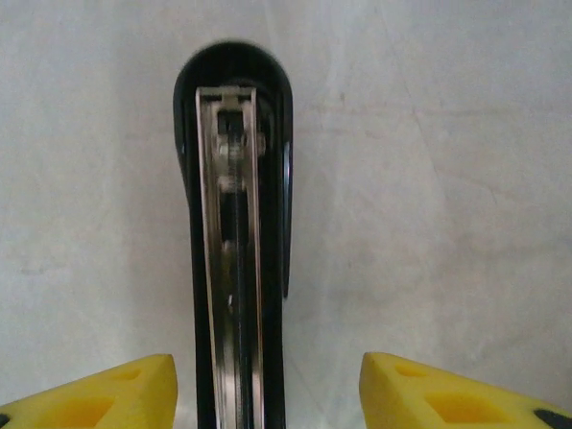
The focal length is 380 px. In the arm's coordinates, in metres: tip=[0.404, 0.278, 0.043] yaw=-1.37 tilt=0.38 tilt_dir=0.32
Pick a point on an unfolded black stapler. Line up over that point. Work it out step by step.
Unfolded black stapler: pixel (236, 240)
Going straight down, the gripper lands at: (266, 373)
Offset right in the image ≈ -0.006 m
Offset up in the image ≈ 0.034 m
Image right, in the arm's axes = (cos(yaw), sin(yaw)) = (cos(-1.37), sin(-1.37)) = (0.199, -0.980)
Image up, in the arm's axes = (-sin(yaw), cos(yaw)) = (0.980, 0.199)
Move = offset right · image right + offset up · image up = -0.006 · (0.199, -0.980) + 0.034 · (0.980, 0.199) = (0.032, 0.013) m
New position = tip + move = (0.404, 0.278) + (0.032, 0.013) = (0.436, 0.291) m
Distance to move = √(0.032² + 0.013²) = 0.035 m
Already lined up (within 0.02 m)? 0.035 ≥ 0.02, so no
